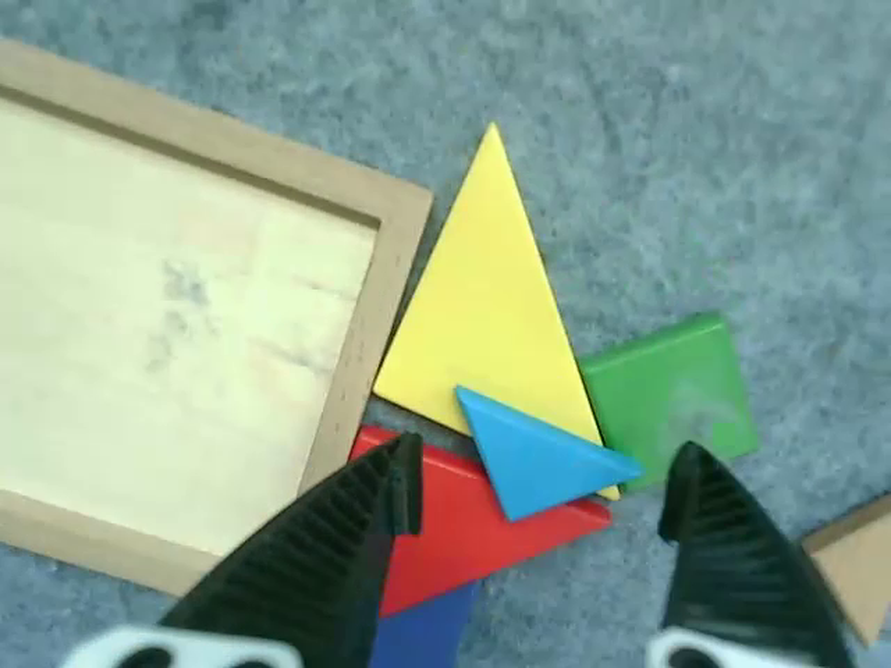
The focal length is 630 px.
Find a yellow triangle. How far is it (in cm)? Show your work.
Location: (481, 327)
Edges: (396, 333), (547, 283)
Span in pixels = √((547 - 396)² + (333 - 283)²) = 159 px
Real span ≈ 3.7 cm
Depth = focal length · real span / span in pixels = 630 · 3.7 / 159 = 14.7 cm
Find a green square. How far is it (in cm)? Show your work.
Location: (666, 390)
Edges: (599, 426), (741, 378)
Span in pixels = √((741 - 599)² + (426 - 378)²) = 150 px
Real span ≈ 3.5 cm
Depth = focal length · real span / span in pixels = 630 · 3.5 / 150 = 14.7 cm
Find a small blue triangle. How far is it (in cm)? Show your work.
Location: (543, 466)
Edges: (511, 519), (551, 426)
Span in pixels = √((551 - 511)² + (519 - 426)²) = 101 px
Real span ≈ 2.4 cm
Depth = focal length · real span / span in pixels = 630 · 2.4 / 101 = 15.0 cm
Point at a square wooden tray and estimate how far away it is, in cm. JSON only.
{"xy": [205, 270], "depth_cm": 15.3}
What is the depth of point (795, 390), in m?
0.16
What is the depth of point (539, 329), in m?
0.15
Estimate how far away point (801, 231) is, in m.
0.15
